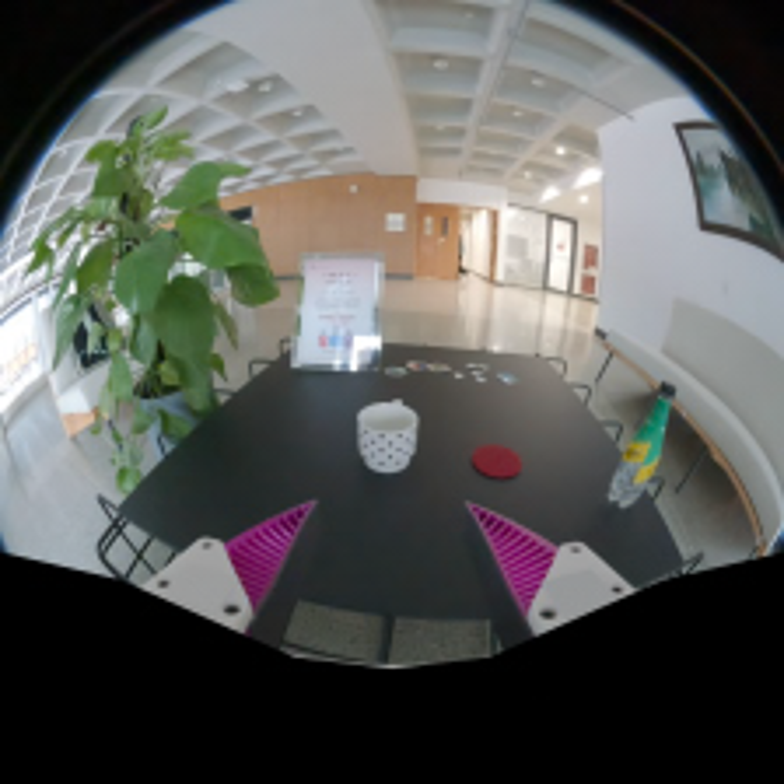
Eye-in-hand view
(1) is the white cup thinner than 2 in across
(yes/no)
Solution: No.
(2) the tall leafy plant or the green bottle nearer to camera
Solution: green bottle
(3) how far the white cup at pixel x=386, y=435 from the tall leafy plant at pixel x=148, y=281
Give it in inches.
Solution: 19
(4) How far is the small red disc at pixel x=495, y=460 to the green bottle at pixel x=642, y=446? Give it in inches.
Solution: 10
